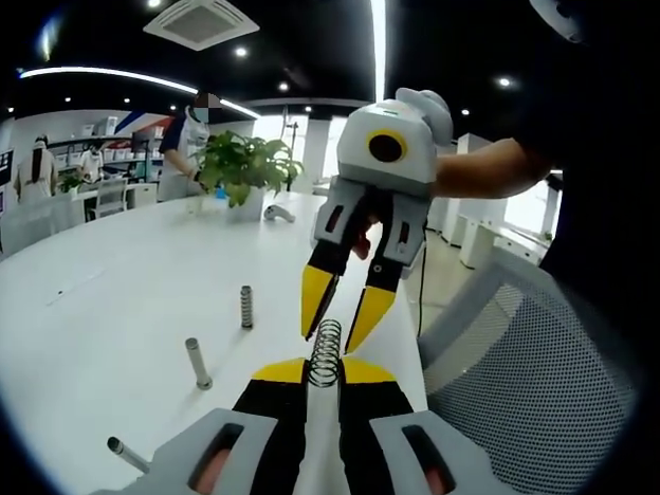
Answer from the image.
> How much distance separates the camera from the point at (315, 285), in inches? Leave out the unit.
5.7
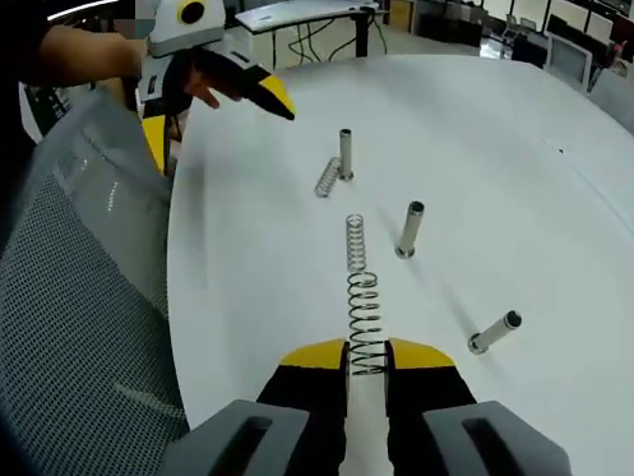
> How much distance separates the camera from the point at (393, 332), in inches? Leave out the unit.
7.4
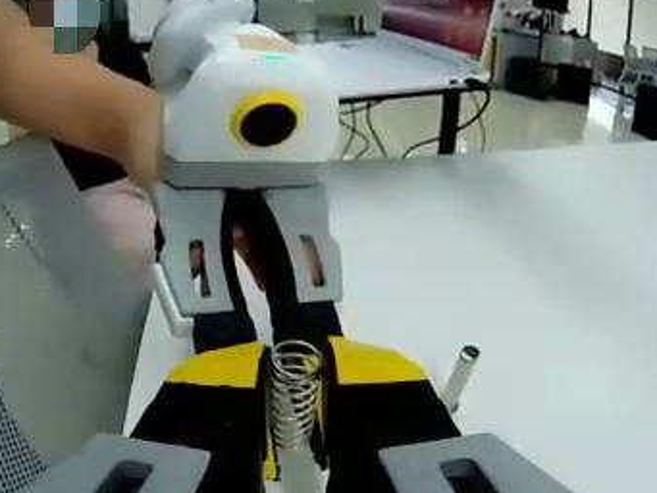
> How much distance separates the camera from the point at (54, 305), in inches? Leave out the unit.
9.1
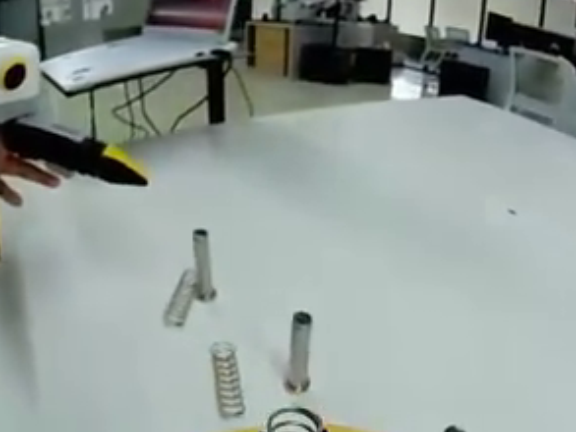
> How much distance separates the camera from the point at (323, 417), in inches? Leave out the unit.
8.9
